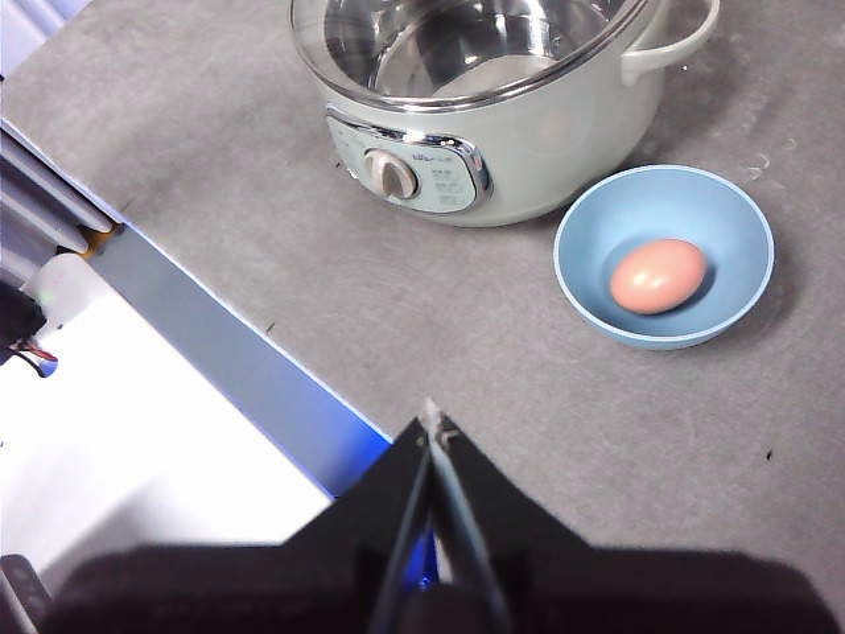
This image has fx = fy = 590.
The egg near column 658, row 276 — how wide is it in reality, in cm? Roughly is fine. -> 4 cm.
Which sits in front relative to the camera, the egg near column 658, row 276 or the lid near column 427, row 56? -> The egg.
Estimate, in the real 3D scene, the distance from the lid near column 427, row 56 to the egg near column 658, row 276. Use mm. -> 257 mm.
